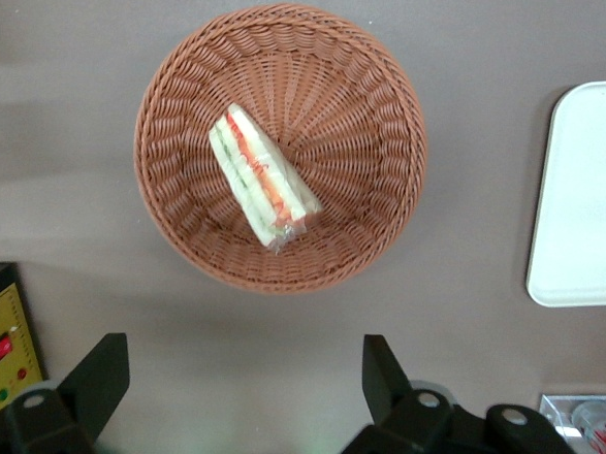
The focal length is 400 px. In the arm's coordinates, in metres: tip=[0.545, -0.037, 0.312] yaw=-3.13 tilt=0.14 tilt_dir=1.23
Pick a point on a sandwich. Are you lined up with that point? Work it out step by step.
Sandwich: pixel (279, 205)
Spot straight below the gripper: (274, 205)
Gap right in the image ≈ 0.004 m
Gap up in the image ≈ 0.000 m
Image right, in the arm's axes = (cos(yaw), sin(yaw)) = (cos(-3.13), sin(-3.13)) = (-1.000, -0.012)
Image up, in the arm's axes = (-sin(yaw), cos(yaw)) = (0.012, -1.000)
Move = gap right · image right + gap up · image up = 0.004 · (-1.000, -0.012) + 0.000 · (0.012, -1.000) = (-0.004, 0.000) m
New position = tip + move = (0.545, -0.037) + (-0.004, 0.000) = (0.541, -0.037) m
Distance to move = √((-0.004)² + 0.000²) = 0.004 m
Lined up (within 0.02 m)? 0.004 < 0.02, so yes
